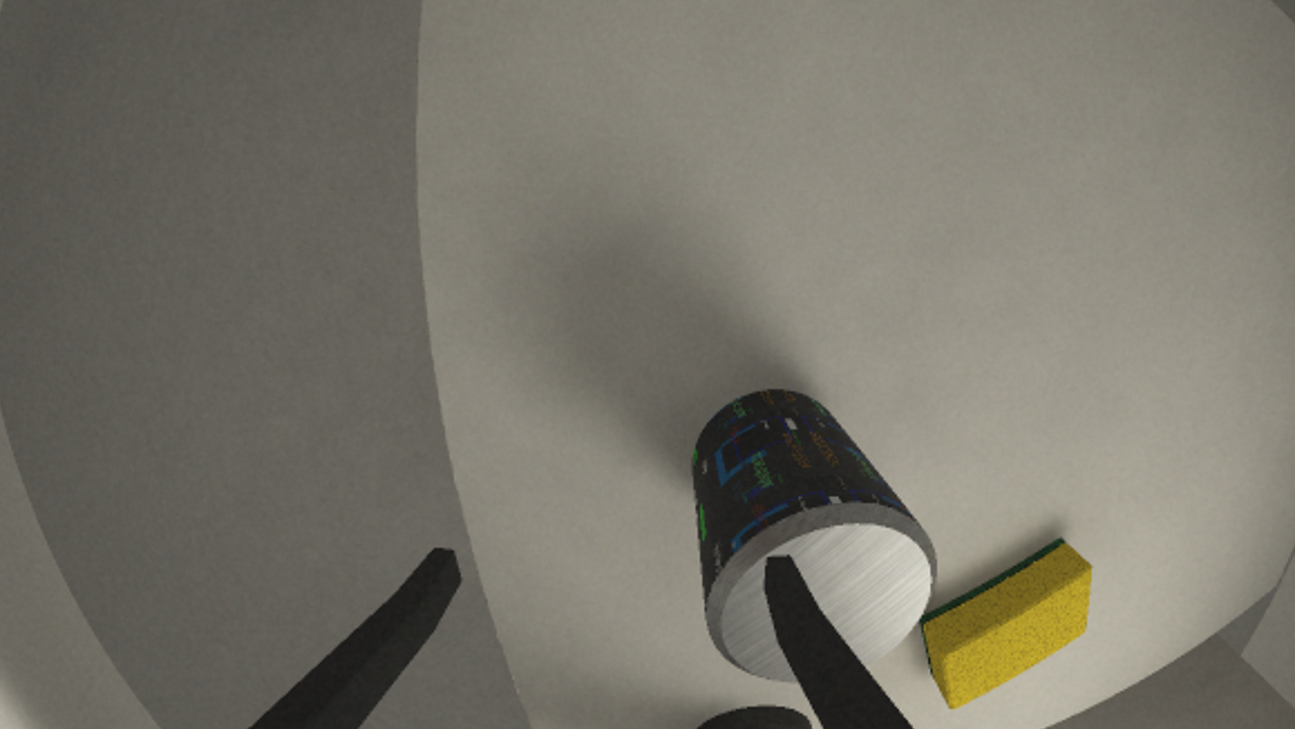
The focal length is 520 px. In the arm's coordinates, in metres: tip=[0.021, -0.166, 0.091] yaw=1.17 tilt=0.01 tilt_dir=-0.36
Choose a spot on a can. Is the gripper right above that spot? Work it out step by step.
Can: pixel (808, 515)
Going straight down, the gripper lands at: (638, 390)
Offset right in the picture ≈ 0.051 m
Offset up in the picture ≈ -0.001 m
Picture right, in the arm's axes = (cos(yaw), sin(yaw)) = (cos(1.17), sin(1.17)) = (0.390, 0.921)
Picture up, in the arm's axes = (-sin(yaw), cos(yaw)) = (-0.921, 0.390)
Move = offset right × picture right + offset up × picture up = 0.051 × (0.390, 0.921) + (-0.001) × (-0.921, 0.390) = (0.021, 0.047) m
Goal = tip + move = (0.021, -0.166) + (0.021, 0.047) = (0.042, -0.119) m
Distance to move = √(0.021² + 0.047²) = 0.051 m
Lined up (within 0.02 m)? 0.051 ≥ 0.02, so no
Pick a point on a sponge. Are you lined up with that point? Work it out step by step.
Sponge: pixel (1007, 622)
Going straight down, the gripper lands at: (638, 390)
Offset right in the picture ≈ 0.211 m
Offset up in the picture ≈ -0.141 m
Picture right, in the arm's axes = (cos(yaw), sin(yaw)) = (cos(1.17), sin(1.17)) = (0.390, 0.921)
Picture up, in the arm's axes = (-sin(yaw), cos(yaw)) = (-0.921, 0.390)
Move = offset right × picture right + offset up × picture up = 0.211 × (0.390, 0.921) + (-0.141) × (-0.921, 0.390) = (0.212, 0.139) m
Goal = tip + move = (0.021, -0.166) + (0.212, 0.139) = (0.233, -0.027) m
Distance to move = √(0.212² + 0.139²) = 0.254 m
Lined up (within 0.02 m)? 0.254 ≥ 0.02, so no
